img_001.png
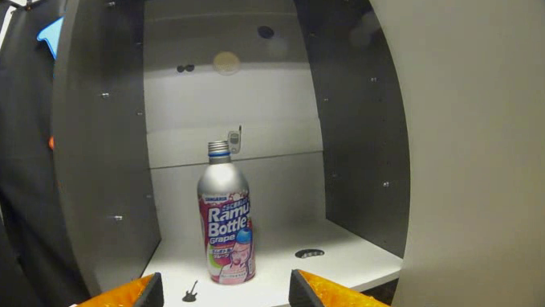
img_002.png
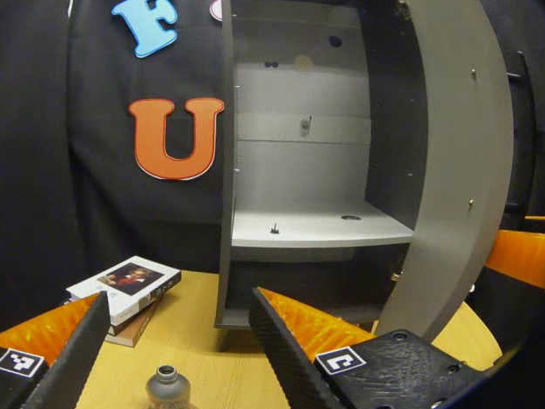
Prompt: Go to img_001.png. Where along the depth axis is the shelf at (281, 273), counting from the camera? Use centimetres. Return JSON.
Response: {"result_cm": 30.9}

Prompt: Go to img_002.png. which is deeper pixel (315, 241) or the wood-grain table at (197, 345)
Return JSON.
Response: {"result": "wood-grain table at (197, 345)"}

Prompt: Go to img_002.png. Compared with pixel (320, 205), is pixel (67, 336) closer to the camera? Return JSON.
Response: {"result": true}

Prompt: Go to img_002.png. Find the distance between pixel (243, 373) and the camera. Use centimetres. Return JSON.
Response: {"result_cm": 50.3}

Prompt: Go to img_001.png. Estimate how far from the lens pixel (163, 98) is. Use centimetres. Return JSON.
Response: {"result_cm": 46.3}

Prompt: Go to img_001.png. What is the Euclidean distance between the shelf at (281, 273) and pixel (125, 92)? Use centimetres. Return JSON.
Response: {"result_cm": 37.5}

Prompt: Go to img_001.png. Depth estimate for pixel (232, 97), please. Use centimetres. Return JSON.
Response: {"result_cm": 49.6}

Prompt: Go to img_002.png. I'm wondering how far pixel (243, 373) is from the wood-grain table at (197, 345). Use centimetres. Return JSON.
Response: {"result_cm": 13.7}

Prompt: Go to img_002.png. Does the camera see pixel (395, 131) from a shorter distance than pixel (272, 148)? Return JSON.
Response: {"result": true}

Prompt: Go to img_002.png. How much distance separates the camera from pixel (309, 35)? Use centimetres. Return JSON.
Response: {"result_cm": 61.9}

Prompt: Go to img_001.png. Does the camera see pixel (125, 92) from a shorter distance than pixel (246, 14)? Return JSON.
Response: {"result": true}

